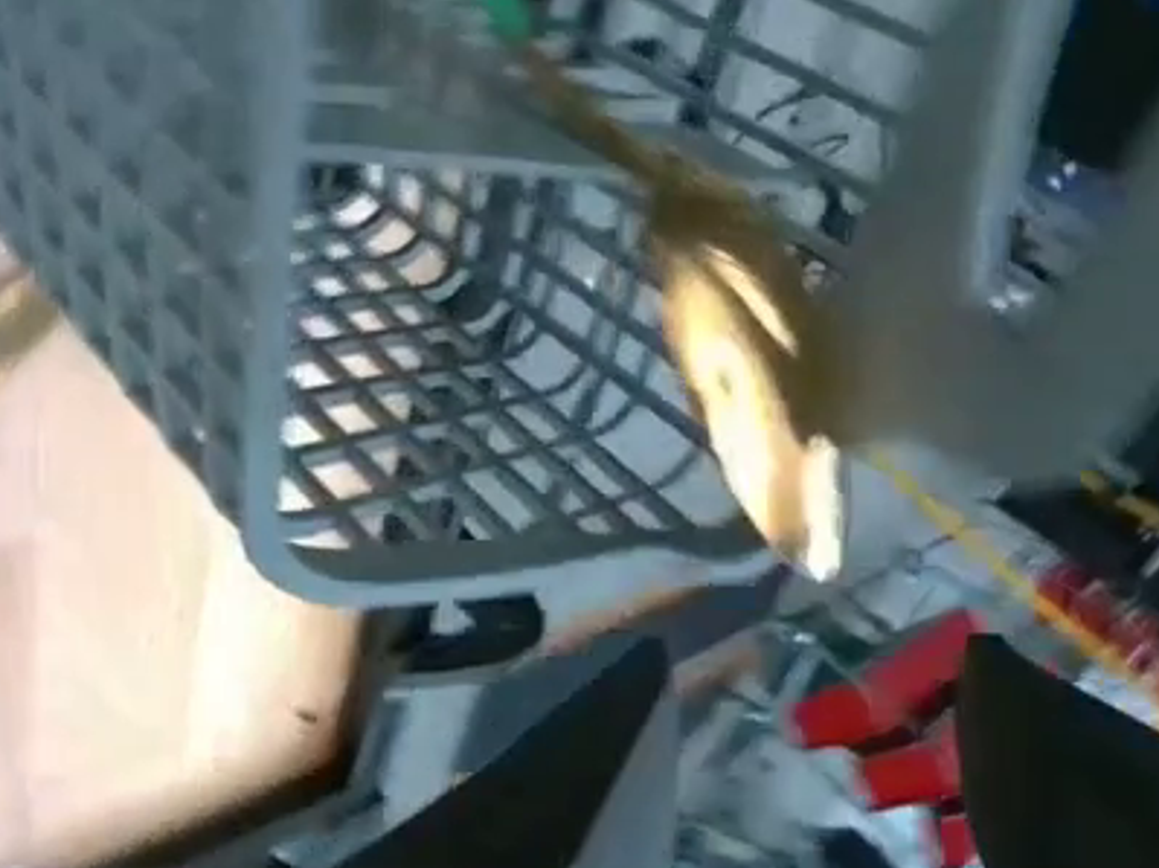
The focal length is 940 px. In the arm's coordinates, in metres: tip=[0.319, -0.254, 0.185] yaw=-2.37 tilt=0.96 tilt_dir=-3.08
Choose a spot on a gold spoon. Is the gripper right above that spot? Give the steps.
Gold spoon: pixel (753, 419)
Going straight down, the gripper lands at: (63, 75)
Gap right in the image ~ 0.038 m
Gap up in the image ~ -0.019 m
Image right, in the arm's axes = (cos(yaw), sin(yaw)) = (cos(-2.37), sin(-2.37)) = (-0.717, -0.697)
Image up, in the arm's axes = (-sin(yaw), cos(yaw)) = (0.697, -0.717)
Move = gap right * image right + gap up * image up = 0.038 * (-0.717, -0.697) + (-0.019) * (0.697, -0.717) = (-0.040, -0.013) m
Target = tip + move = (0.319, -0.254) + (-0.040, -0.013) = (0.279, -0.267) m
Length of the move = sqrt((-0.040)**2 + (-0.013)**2) = 0.042 m
Lined up (within 0.02 m)? 0.042 >= 0.02, so no
